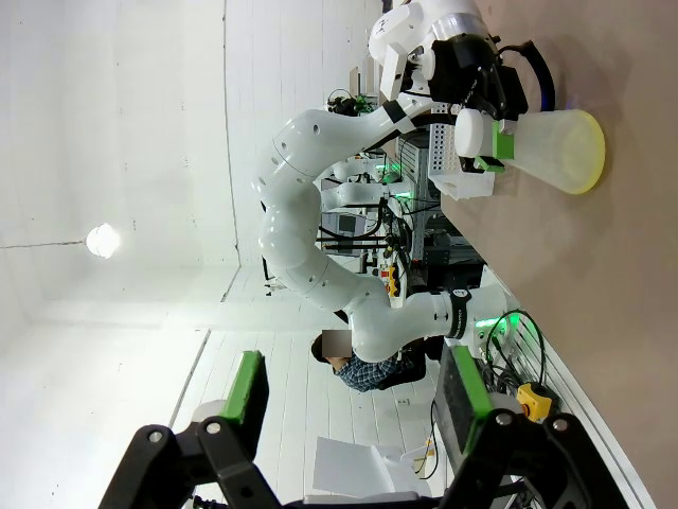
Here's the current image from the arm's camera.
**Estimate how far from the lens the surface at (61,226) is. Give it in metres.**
4.43 metres

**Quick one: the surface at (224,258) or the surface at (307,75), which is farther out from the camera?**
the surface at (224,258)

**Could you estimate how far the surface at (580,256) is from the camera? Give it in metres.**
0.42 metres

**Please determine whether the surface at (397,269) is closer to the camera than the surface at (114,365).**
yes

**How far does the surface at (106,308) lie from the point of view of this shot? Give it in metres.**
4.09 metres

